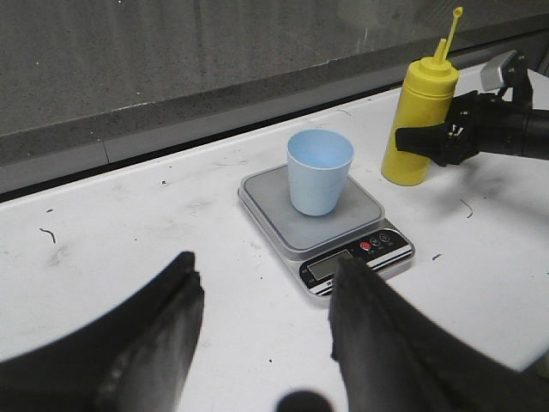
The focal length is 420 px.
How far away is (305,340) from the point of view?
0.421m

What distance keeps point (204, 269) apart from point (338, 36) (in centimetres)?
51.7

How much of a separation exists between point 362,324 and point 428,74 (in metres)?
0.472

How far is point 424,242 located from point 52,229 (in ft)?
1.514

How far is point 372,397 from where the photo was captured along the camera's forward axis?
0.089 metres

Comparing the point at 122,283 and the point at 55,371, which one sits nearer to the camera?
the point at 55,371

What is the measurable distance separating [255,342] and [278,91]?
40.5cm

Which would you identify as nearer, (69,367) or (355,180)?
(69,367)

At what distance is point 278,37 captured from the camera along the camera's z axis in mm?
777

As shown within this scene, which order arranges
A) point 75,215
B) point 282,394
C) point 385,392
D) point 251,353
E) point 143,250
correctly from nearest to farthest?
point 385,392 → point 282,394 → point 251,353 → point 143,250 → point 75,215

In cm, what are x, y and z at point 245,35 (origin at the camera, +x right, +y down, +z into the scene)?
(-5.0, -25.7, 71.8)

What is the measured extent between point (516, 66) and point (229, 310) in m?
0.400

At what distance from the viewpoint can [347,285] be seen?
109 millimetres

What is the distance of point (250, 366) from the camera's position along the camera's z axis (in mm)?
400

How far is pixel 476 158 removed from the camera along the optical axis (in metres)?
0.667

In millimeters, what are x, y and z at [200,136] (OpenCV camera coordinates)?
(-119, -81, 668)

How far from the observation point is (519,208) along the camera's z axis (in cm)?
58.0

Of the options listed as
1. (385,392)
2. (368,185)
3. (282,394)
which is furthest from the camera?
(368,185)

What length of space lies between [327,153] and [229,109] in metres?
0.218

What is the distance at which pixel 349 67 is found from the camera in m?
0.731

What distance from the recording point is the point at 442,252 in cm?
51.4

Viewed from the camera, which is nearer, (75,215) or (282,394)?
(282,394)

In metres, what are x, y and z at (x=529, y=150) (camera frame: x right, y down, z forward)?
(0.279, -0.040, 0.465)
